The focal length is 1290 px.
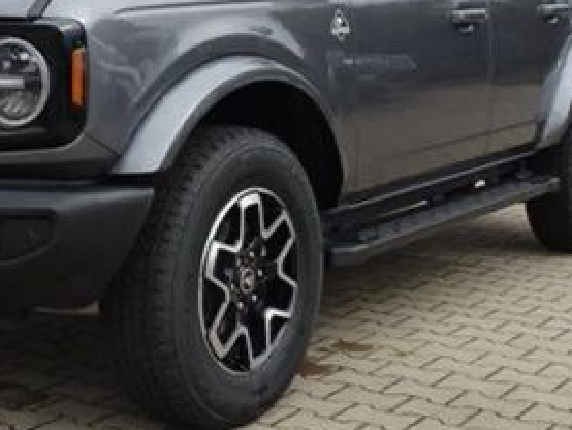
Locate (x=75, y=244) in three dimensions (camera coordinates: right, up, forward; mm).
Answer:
(-533, -77, 3258)

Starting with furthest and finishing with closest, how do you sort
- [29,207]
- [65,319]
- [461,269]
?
[461,269] → [65,319] → [29,207]

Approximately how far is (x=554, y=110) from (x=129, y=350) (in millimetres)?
2974

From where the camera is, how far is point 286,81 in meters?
3.96

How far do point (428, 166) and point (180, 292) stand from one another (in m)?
1.71

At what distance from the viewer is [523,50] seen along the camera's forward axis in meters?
5.63

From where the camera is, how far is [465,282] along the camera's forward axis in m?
5.96

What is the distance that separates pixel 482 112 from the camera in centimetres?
530

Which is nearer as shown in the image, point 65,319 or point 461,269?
point 65,319

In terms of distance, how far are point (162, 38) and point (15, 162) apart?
55cm

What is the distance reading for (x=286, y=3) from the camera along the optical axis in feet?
13.2

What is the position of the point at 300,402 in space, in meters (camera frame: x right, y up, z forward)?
(0.04, -0.60, 4.22)

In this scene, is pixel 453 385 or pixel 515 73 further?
pixel 515 73

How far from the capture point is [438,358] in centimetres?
475

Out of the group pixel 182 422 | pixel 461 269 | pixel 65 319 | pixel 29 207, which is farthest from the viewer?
pixel 461 269

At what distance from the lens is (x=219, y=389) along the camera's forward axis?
12.3 feet

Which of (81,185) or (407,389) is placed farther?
(407,389)

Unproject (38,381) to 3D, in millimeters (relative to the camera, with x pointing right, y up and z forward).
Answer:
(-827, -556, 4310)

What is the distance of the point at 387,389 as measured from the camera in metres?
4.37

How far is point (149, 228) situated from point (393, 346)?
162 centimetres

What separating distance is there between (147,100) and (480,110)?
2144 mm

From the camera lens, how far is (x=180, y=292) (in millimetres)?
3545

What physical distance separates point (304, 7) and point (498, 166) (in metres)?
1.86
